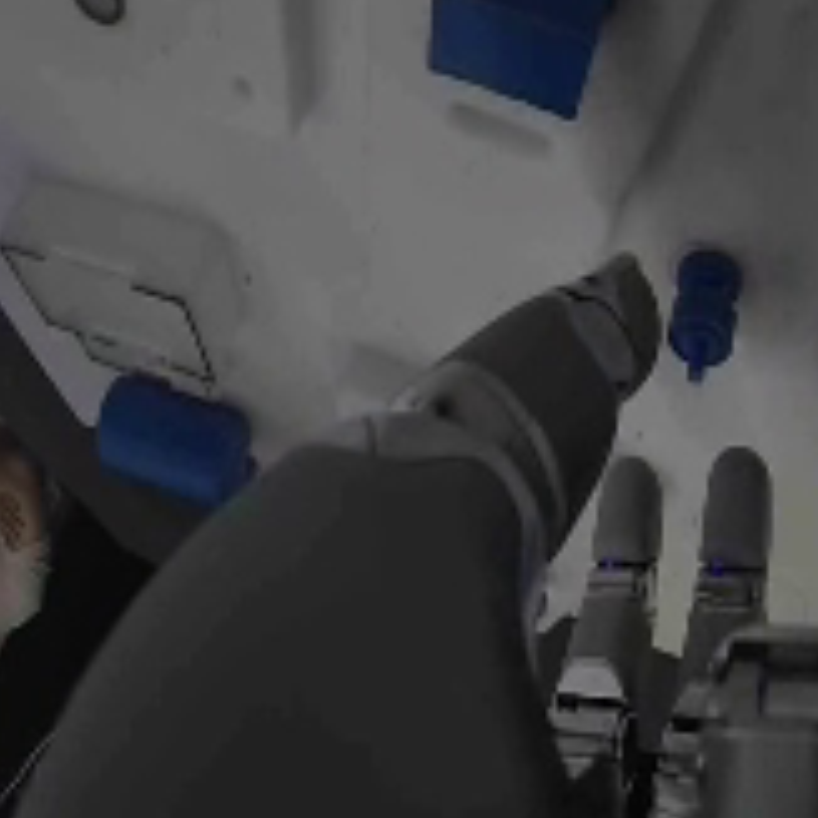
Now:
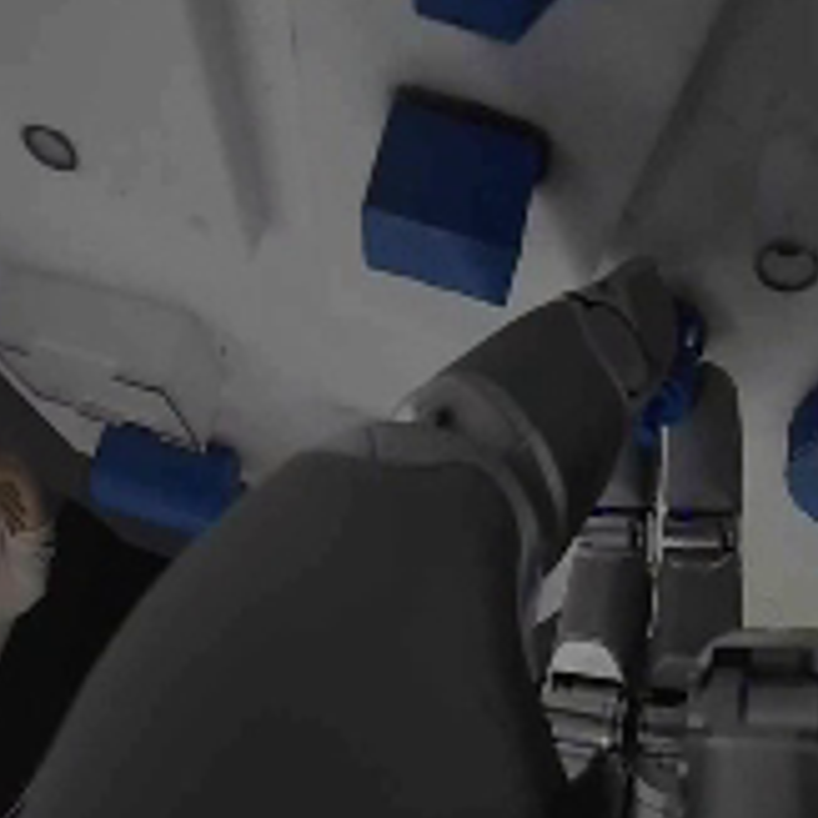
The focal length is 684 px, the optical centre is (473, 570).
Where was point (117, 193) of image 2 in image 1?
[161, 51]
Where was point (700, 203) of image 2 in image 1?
[762, 63]
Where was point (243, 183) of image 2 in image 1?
[293, 38]
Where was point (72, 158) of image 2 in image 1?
[119, 7]
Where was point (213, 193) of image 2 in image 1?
[262, 44]
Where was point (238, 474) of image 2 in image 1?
[247, 445]
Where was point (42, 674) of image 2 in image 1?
[31, 694]
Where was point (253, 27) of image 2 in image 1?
out of view
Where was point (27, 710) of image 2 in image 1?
[14, 728]
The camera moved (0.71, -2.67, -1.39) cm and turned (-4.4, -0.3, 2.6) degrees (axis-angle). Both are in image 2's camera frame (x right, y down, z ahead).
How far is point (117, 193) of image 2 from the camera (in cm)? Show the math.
Same point in image 1: (161, 51)
Lens distortion: too large to triangulate
Estimated depth ≈ 12.1 cm
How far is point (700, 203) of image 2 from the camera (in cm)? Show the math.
Same point in image 1: (762, 63)
Lens distortion: too large to triangulate
Estimated depth ≈ 10.1 cm
